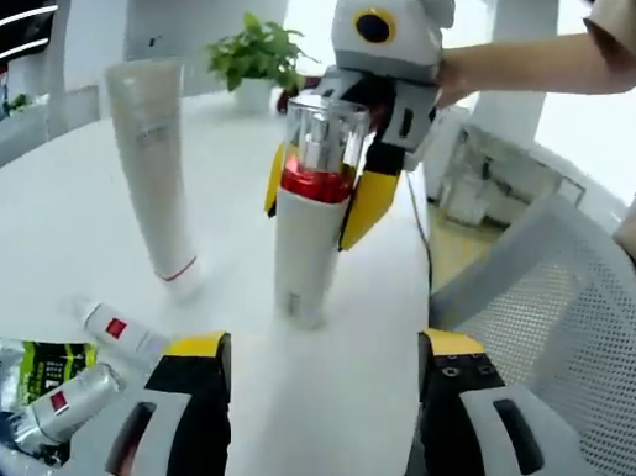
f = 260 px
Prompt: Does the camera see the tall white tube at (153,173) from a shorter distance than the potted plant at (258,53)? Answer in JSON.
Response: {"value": true}

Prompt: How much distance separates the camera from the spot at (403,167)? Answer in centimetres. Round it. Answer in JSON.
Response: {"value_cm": 15}

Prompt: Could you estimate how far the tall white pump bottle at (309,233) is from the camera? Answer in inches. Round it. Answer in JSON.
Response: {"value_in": 6}

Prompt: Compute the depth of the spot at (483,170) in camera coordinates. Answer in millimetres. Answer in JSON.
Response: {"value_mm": 1619}

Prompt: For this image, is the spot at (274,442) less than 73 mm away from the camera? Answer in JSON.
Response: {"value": false}

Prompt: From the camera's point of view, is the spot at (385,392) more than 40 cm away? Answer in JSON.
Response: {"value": false}

